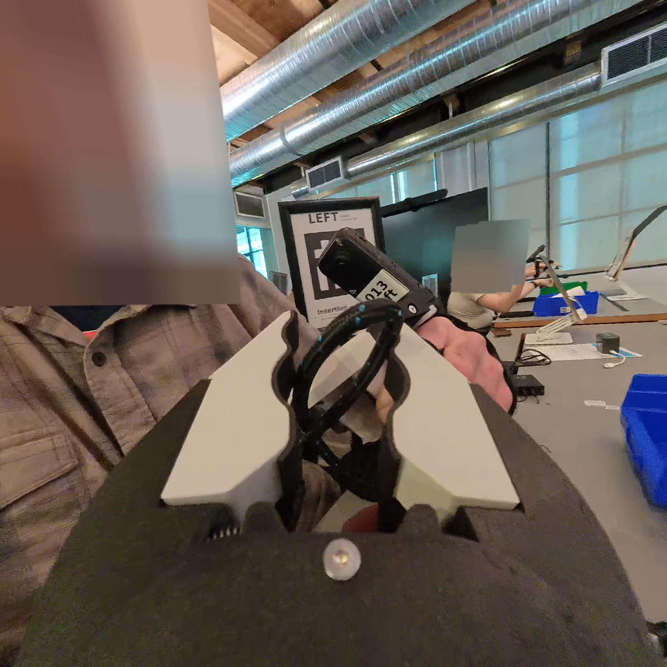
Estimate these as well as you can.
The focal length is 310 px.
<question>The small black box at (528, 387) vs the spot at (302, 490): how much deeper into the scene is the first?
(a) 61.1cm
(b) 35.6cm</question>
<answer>(b) 35.6cm</answer>
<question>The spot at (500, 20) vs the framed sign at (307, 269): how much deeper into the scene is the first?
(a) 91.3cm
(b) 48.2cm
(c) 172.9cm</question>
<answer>(c) 172.9cm</answer>
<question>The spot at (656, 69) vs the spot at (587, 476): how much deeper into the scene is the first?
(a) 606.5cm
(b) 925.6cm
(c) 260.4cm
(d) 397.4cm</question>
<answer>(c) 260.4cm</answer>
